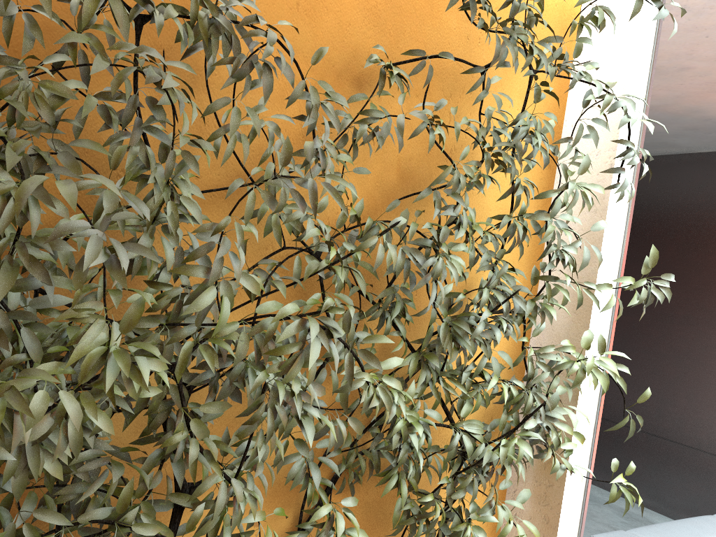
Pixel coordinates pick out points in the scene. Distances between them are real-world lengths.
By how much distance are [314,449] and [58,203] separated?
1.10m

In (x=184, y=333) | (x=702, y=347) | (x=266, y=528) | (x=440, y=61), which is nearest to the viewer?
(x=184, y=333)

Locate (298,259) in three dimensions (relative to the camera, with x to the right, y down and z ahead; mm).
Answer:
(-154, -24, 1594)

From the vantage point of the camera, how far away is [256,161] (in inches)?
67.3

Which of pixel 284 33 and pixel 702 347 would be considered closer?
pixel 284 33

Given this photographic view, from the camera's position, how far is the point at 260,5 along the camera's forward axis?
168cm

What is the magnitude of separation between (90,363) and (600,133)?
1.90 m

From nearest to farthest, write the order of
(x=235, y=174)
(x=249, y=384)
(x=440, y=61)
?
(x=249, y=384) < (x=235, y=174) < (x=440, y=61)

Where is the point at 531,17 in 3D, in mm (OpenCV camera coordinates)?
(500, -726, 1792)

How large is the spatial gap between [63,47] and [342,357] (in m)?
1.01

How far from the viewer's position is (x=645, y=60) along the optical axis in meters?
2.22

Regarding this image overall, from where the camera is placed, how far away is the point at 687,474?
493 cm

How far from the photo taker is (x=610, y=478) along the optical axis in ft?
18.0

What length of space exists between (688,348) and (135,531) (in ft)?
16.2

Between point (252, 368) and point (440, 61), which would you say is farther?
point (440, 61)

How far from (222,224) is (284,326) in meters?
0.25

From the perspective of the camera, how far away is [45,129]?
1.16 meters

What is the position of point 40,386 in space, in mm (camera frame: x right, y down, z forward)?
(-621, 230, 1212)

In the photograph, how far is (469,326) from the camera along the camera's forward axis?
6.03ft

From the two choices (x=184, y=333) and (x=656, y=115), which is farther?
(x=656, y=115)

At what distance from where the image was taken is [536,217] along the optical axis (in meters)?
1.86

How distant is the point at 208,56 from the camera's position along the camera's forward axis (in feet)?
4.58

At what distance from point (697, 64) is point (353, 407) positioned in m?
2.90
